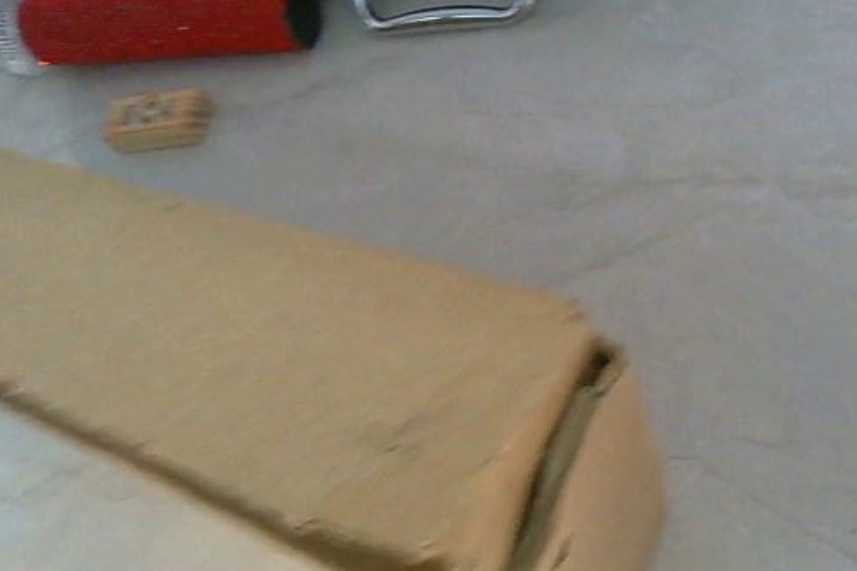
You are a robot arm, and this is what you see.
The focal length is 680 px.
**Question:** Looking at this picture, how long is the small tan block located at 156,116? Reply in plain English.
**Answer:** around 62 mm

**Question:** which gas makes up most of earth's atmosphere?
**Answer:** Nitrogen

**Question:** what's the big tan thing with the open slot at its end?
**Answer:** Looks like a cardboard box or folded cardboard piece

**Question:** From the camera, how far is the item located at 272,391? Reply in plain English.
**Answer:** 106 mm from the camera.

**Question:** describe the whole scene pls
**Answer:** A large tan cardboard piece runs from the left side down to the bottom of the frame, resting on a grey surface with faint veins. Above it at the upper left are a small tan block and a red cylinder with a dark end, and a shiny metal loop is cut off by the top edge. The image is a bit blurry.

**Question:** Quick one: is the small tan block located at 156,116 under 80 mm wide? (yes/no)
**Answer:** Yes.

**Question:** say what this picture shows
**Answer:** A blurry close-up of a large tan cardboard object on a grey marbled surface, with a few smaller items near the top edge.

